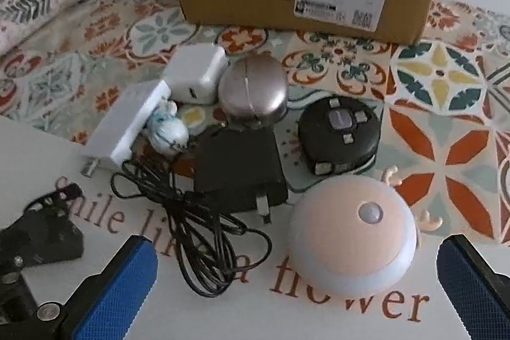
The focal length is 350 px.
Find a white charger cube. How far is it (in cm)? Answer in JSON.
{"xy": [193, 71], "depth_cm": 24.5}
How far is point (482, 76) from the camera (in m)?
0.28
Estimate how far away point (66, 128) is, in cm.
25.5
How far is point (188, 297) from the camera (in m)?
0.18
